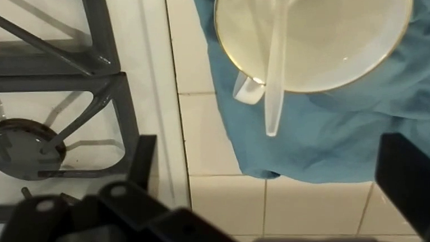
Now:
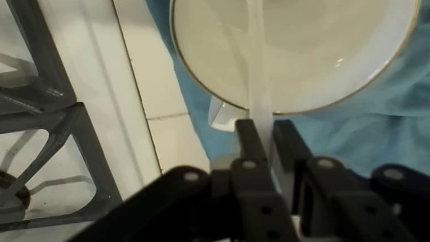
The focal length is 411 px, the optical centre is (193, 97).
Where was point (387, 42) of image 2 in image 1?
[383, 44]
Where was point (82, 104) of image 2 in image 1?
[124, 73]
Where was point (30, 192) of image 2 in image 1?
[66, 148]
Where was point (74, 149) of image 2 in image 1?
[111, 114]
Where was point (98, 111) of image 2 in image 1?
[137, 81]
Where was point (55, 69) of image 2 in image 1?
[107, 41]
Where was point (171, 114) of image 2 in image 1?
[199, 92]
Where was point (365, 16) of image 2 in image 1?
[369, 21]
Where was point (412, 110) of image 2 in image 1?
[413, 113]
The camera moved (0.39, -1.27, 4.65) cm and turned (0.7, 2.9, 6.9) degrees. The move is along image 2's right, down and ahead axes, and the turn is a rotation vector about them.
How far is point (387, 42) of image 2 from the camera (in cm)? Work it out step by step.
In image 1: (383, 44)
Lens distortion: small
Corrected for the turn = (383, 44) rotated by (-0.7, -2.9, -6.9) degrees = (351, 29)
Shift in x = 351 - 387 = -36 px
Pixels from centre = 351 - 193 = 158 px
Depth = (focal length · move right - pixels from centre · move ahead) / shift = (411 · 0.39 - 158 · 4.65) / (-36) = (160.29 - 734.7) / (-36) = -574.41 / (-36) = 16.0 cm
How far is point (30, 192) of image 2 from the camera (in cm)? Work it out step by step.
In image 1: (66, 148)
Lens distortion: small
Corrected for the turn = (66, 148) rotated by (-0.7, -2.9, -6.9) degrees = (50, 170)
Shift in y = 170 - 192 = -22 px
Pixels from centre = 170 - 97 = 73 px
Depth = (focal length · move down - pixels from centre · move ahead) / shift = (411 · (-1.27) - 73 · 4.65) / (-22) = (-521.97 - 339.45) / (-22) = -861.42 / (-22) = 39.2 cm
